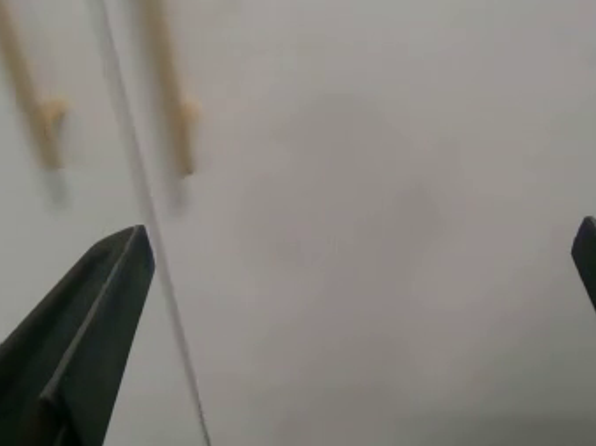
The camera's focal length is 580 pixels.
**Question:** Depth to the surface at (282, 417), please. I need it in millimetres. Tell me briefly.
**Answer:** The estimated depth of the surface at (282, 417) from the camera is 524 millimetres.

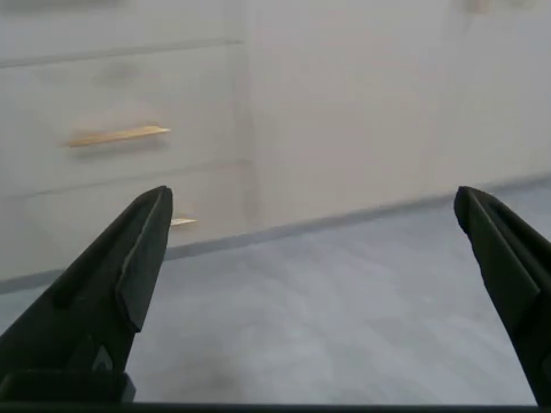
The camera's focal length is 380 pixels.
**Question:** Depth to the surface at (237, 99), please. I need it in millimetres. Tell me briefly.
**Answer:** The estimated depth of the surface at (237, 99) from the camera is 678 millimetres.

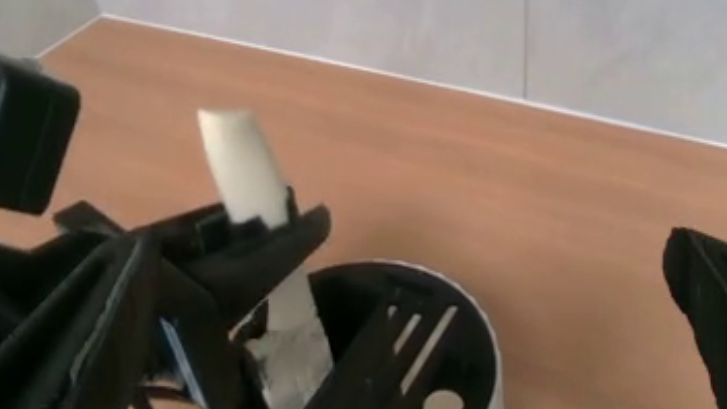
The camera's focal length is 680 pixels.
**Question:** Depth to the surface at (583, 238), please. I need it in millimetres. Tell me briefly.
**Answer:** The estimated depth of the surface at (583, 238) from the camera is 660 millimetres.

